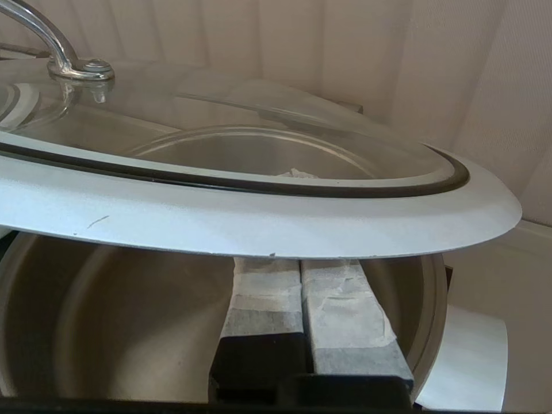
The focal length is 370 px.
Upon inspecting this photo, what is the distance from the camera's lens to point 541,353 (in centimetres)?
31.6

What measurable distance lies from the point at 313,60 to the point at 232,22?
10.7 cm

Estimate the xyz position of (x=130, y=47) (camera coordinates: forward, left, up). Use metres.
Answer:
(0.528, 0.213, 0.232)

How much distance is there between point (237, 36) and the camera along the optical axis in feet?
1.408

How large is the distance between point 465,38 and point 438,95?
5.5 cm

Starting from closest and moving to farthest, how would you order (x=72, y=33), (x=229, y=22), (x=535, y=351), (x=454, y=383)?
(x=454, y=383), (x=535, y=351), (x=229, y=22), (x=72, y=33)

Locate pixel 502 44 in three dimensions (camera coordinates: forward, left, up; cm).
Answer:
(30.4, -18.3, 13.2)

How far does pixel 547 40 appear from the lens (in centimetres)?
28.8

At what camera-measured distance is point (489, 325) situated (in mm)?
219

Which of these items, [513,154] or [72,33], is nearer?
[513,154]

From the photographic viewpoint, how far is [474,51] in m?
0.317

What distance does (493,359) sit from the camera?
201 millimetres

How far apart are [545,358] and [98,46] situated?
673mm

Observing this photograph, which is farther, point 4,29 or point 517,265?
point 4,29

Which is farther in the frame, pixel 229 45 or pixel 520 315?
pixel 229 45

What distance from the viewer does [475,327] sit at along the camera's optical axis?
8.50 inches

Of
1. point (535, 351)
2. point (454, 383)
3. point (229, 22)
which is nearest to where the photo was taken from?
point (454, 383)

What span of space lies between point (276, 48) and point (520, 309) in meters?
0.361

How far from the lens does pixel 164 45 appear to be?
49.4 centimetres

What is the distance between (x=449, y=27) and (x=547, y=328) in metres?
0.277

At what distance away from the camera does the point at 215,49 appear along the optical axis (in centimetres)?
45.6

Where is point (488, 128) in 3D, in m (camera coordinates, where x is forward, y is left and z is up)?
(0.351, -0.199, 0.074)
